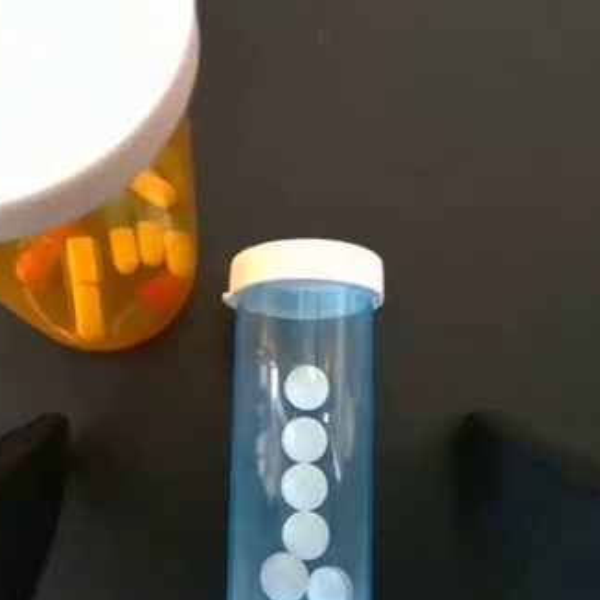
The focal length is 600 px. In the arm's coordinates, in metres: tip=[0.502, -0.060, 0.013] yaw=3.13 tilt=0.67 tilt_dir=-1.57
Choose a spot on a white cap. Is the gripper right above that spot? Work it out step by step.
White cap: pixel (328, 260)
Going straight down, the gripper lands at: (268, 439)
Offset right in the image ~ 0.007 m
Offset up in the image ~ 0.021 m
Image right, in the arm's axes = (cos(yaw), sin(yaw)) = (cos(3.13), sin(3.13)) = (-1.000, 0.012)
Image up, in the arm's axes = (-sin(yaw), cos(yaw)) = (-0.012, -1.000)
Move = offset right * image right + offset up * image up = 0.007 * (-1.000, 0.012) + 0.021 * (-0.012, -1.000) = (-0.007, -0.021) m
Goal = tip + move = (0.502, -0.060) + (-0.007, -0.021) = (0.495, -0.081) m
Distance to move = sqrt((-0.007)**2 + (-0.021)**2) = 0.022 m
Lined up (within 0.02 m)? 0.022 >= 0.02, so no
